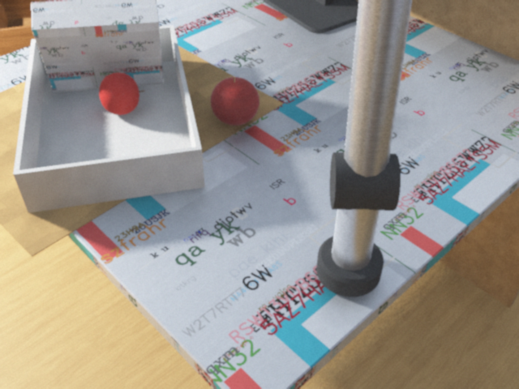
[request] What is the true 3D distance from the box at pixel (97, 41) to the surface at (252, 88)? A rough figure will do.
[reply] 267 millimeters
[request] Is the surface at (118, 36) less than 1300 millimeters out from the lens? True or false?
[reply] true
[request] 500 millimeters — is the surface at (165, 91) closer than that to the camera? True or false?
[reply] false
